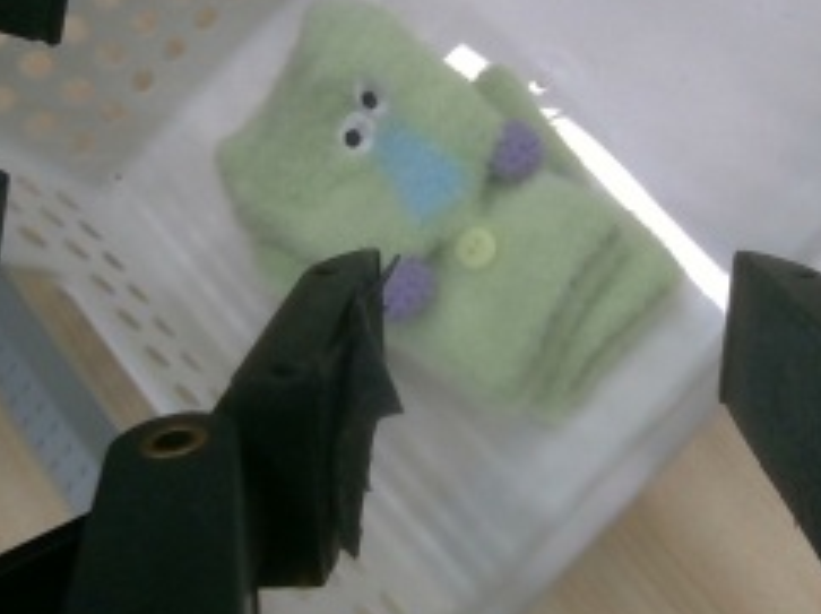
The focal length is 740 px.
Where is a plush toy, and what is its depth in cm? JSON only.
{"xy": [391, 157], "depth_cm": 19.3}
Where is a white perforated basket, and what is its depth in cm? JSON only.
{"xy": [775, 11], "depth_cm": 22.7}
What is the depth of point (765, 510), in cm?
19.3
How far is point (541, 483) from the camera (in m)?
0.21
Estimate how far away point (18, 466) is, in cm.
24.3
